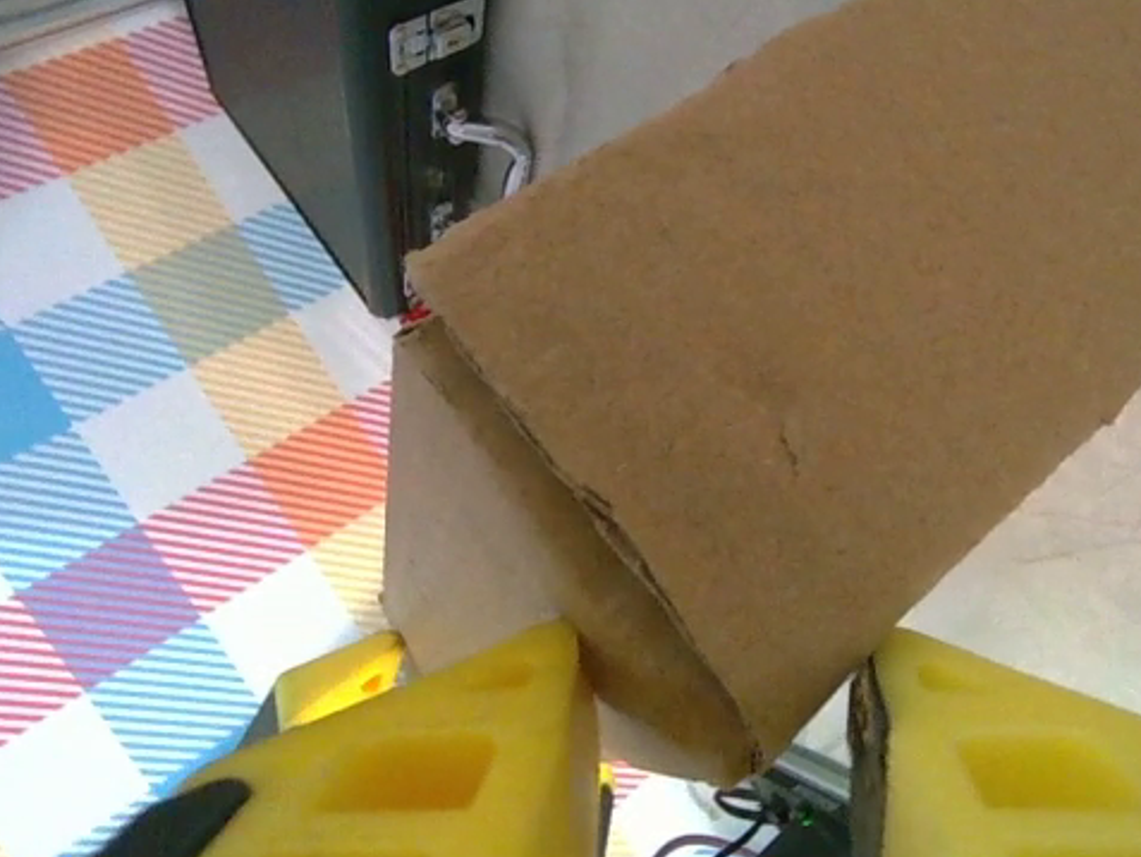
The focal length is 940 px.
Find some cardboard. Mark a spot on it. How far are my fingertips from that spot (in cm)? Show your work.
Where the fingertips would meet: pixel (726, 676), depth ≈ 9.3 cm
Cardboard: pixel (814, 319), depth ≈ 9.2 cm
Forward = object depth - fingertip depth = 9.2 - 9.3 = -0.1 cm
Right of the fingertips ≈ 0.9 cm
Down from the fingertips ≈ -3.5 cm
Distance = √(forward² + right² + down²) = √((-0.1)² + 0.9² + (-3.5)²) = 3.6 cm
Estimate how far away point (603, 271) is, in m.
0.087
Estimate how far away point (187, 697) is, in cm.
70.5
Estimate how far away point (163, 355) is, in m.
0.734
